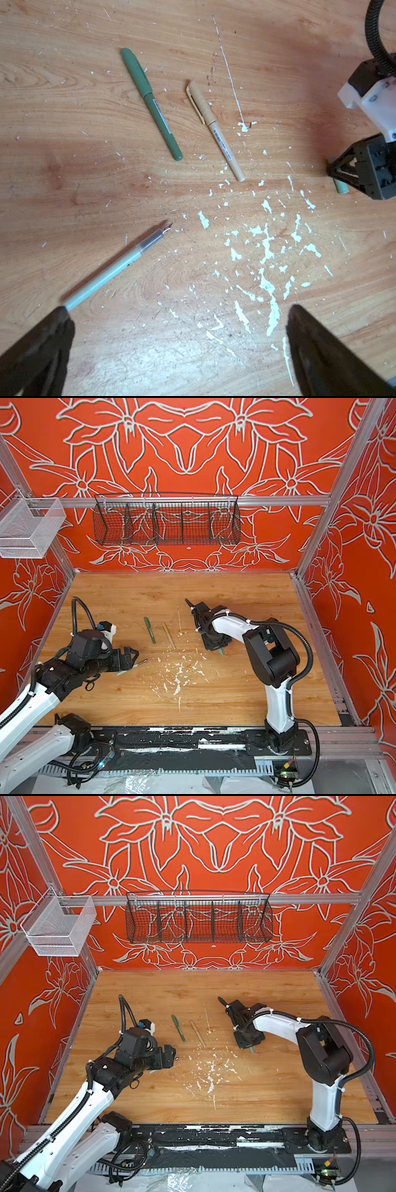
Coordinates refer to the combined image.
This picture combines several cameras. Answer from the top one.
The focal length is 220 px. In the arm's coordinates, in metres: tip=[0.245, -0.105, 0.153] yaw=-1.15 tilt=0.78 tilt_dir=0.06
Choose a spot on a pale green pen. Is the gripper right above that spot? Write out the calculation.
Pale green pen: pixel (108, 271)
Where the gripper would land: (127, 279)
Offset right in the image ~ -0.020 m
Offset up in the image ~ 0.009 m
Image right, in the arm's axes = (cos(yaw), sin(yaw)) = (cos(-1.15), sin(-1.15)) = (0.408, -0.913)
Image up, in the arm's axes = (-sin(yaw), cos(yaw)) = (0.913, 0.408)
Move = offset right * image right + offset up * image up = -0.020 * (0.408, -0.913) + 0.009 * (0.913, 0.408) = (0.000, 0.022) m
Target = tip + move = (0.245, -0.105) + (0.000, 0.022) = (0.245, -0.083) m
Length of the move = sqrt(0.000**2 + 0.022**2) = 0.022 m
Lined up (within 0.02 m)? 0.022 >= 0.02, so no
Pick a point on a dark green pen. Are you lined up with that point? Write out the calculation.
Dark green pen: pixel (150, 102)
Where the gripper would land: (127, 279)
Offset right in the image ~ 0.016 m
Offset up in the image ~ 0.185 m
Image right, in the arm's axes = (cos(yaw), sin(yaw)) = (cos(-1.15), sin(-1.15)) = (0.408, -0.913)
Image up, in the arm's axes = (-sin(yaw), cos(yaw)) = (0.913, 0.408)
Move = offset right * image right + offset up * image up = 0.016 * (0.408, -0.913) + 0.185 * (0.913, 0.408) = (0.175, 0.061) m
Target = tip + move = (0.245, -0.105) + (0.175, 0.061) = (0.420, -0.044) m
Length of the move = sqrt(0.175**2 + 0.061**2) = 0.185 m
Lined up (within 0.02 m)? 0.185 >= 0.02, so no
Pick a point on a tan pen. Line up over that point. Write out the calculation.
Tan pen: pixel (214, 130)
Where the gripper would land: (127, 279)
Offset right in the image ~ 0.100 m
Offset up in the image ~ 0.167 m
Image right, in the arm's axes = (cos(yaw), sin(yaw)) = (cos(-1.15), sin(-1.15)) = (0.408, -0.913)
Image up, in the arm's axes = (-sin(yaw), cos(yaw)) = (0.913, 0.408)
Move = offset right * image right + offset up * image up = 0.100 * (0.408, -0.913) + 0.167 * (0.913, 0.408) = (0.193, -0.023) m
Target = tip + move = (0.245, -0.105) + (0.193, -0.023) = (0.438, -0.128) m
Length of the move = sqrt(0.193**2 + (-0.023)**2) = 0.194 m
Already lined up (within 0.02 m)? 0.194 >= 0.02, so no
